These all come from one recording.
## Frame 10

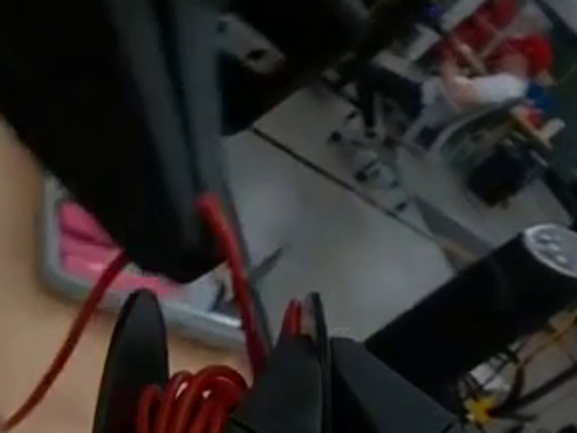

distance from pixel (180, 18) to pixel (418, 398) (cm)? 8.2 cm
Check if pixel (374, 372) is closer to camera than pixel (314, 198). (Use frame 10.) yes
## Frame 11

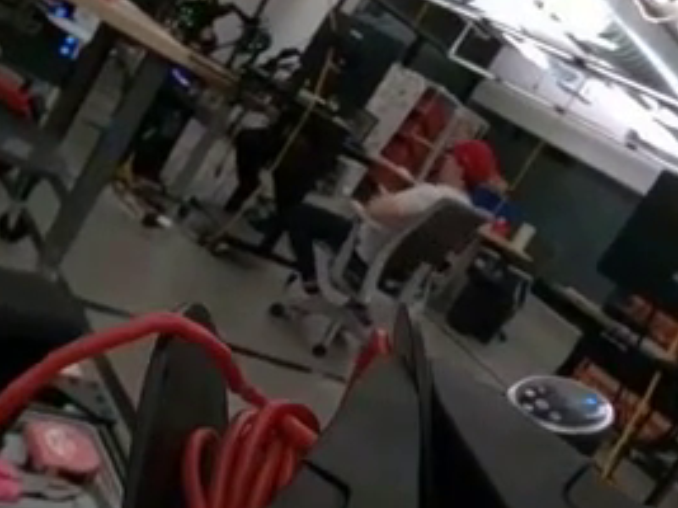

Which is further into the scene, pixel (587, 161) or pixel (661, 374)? pixel (587, 161)
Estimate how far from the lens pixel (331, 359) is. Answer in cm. 386.5 cm
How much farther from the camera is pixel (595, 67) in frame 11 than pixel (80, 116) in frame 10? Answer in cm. 505.8 cm
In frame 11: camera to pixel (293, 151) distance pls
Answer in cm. 439.6 cm
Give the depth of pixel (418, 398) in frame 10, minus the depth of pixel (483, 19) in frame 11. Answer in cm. -515.3 cm
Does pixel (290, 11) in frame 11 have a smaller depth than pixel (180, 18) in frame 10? no
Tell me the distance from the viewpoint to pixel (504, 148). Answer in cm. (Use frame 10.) 492.8 cm
